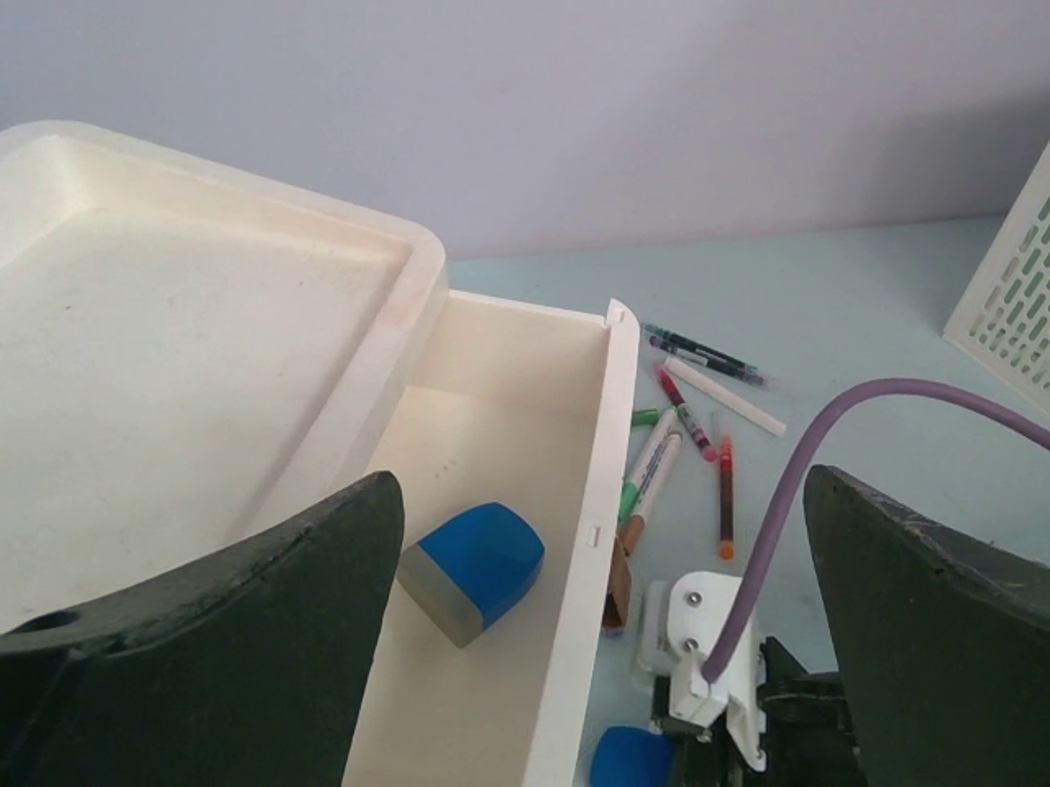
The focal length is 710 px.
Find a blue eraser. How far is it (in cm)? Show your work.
Pixel: (470, 569)
Edge pixels: (425, 609), (524, 520)
Size in the image = sqrt((524 - 425)^2 + (609 - 520)^2) = 133 px
Physical size ≈ 5.5 cm
Depth = focal length * physical size / size in the image = 710 * 5.5 / 133 = 29.4 cm
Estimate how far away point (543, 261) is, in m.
0.738
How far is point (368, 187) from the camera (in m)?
0.654
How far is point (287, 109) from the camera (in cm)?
58.6
